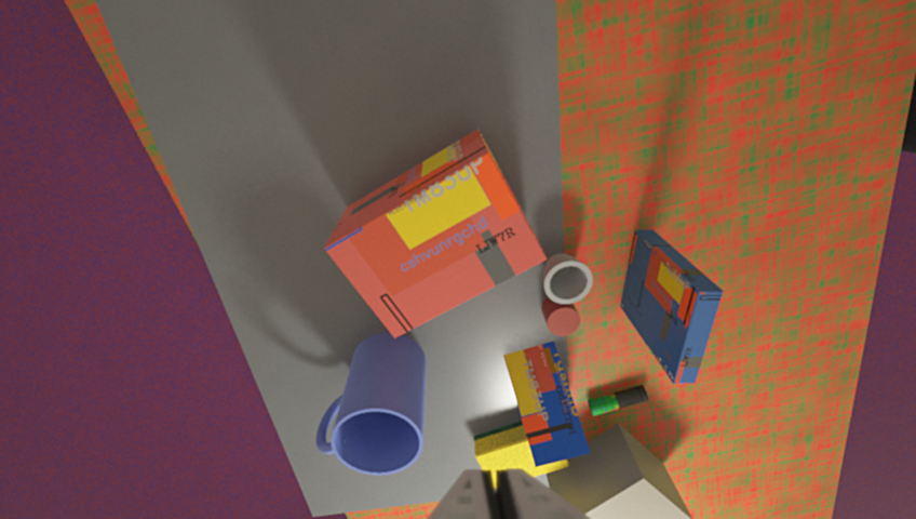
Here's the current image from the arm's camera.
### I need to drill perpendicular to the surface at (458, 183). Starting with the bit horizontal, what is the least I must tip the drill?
90°

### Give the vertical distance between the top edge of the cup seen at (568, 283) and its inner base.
0.033 m

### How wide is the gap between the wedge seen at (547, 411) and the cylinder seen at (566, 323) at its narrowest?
0.026 m

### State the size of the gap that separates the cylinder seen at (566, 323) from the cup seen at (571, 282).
0.009 m

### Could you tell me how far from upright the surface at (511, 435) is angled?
1°

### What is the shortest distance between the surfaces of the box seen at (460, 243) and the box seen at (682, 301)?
0.108 m

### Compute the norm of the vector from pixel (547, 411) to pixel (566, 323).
0.100 m

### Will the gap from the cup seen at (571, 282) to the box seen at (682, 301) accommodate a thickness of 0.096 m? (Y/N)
N

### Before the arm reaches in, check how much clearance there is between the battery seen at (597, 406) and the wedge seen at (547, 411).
0.020 m

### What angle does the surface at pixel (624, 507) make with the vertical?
90°

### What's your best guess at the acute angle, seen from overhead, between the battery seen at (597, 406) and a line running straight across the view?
19°

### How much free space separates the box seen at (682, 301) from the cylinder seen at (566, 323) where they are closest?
0.050 m

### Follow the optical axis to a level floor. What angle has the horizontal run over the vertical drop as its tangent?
26°

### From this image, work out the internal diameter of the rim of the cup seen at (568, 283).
0.036 m

